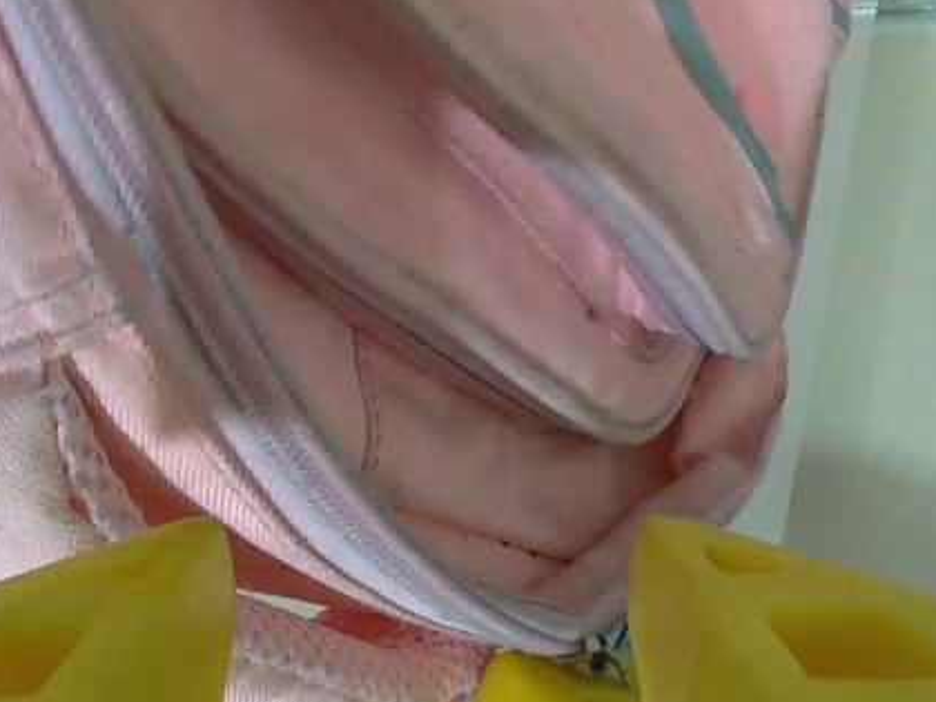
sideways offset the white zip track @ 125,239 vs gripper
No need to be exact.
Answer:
4 centimeters to the left
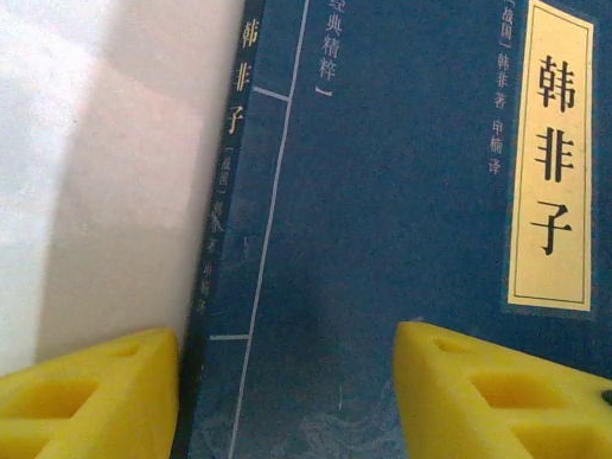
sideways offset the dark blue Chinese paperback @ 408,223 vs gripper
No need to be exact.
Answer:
3 centimeters to the right
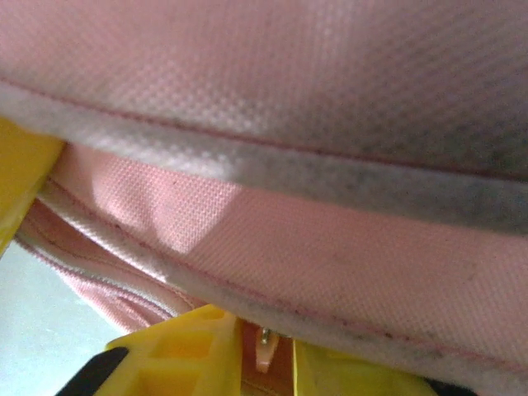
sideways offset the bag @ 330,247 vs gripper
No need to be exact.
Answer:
1 centimeter to the right
